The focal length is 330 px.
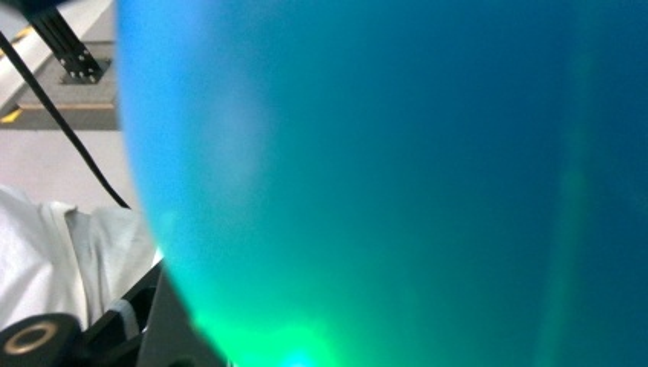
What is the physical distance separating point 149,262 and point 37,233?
0.336 ft

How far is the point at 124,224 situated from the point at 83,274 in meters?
0.067

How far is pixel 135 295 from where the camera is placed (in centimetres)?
7.6

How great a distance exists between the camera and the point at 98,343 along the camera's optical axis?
0.066m

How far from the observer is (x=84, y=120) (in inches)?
66.35

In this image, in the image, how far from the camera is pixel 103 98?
5.874ft

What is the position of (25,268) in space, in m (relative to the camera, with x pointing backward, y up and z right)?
(-0.289, -0.074, -0.261)

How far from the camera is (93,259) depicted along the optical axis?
35.2 centimetres

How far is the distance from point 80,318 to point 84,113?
1778mm

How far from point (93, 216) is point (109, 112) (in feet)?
5.288

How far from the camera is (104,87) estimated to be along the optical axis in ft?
6.078

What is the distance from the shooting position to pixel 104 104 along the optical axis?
5.743 feet

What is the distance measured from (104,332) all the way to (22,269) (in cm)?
31.3

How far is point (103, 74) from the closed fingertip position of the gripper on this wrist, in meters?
2.327

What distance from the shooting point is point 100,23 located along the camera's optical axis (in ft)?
7.432

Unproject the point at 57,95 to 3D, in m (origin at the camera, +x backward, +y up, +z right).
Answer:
(-1.823, 0.490, -1.472)

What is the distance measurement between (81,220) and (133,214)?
5.3cm

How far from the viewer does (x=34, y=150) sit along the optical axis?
4.855ft

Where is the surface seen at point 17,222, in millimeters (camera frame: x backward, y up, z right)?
(-299, -35, -277)
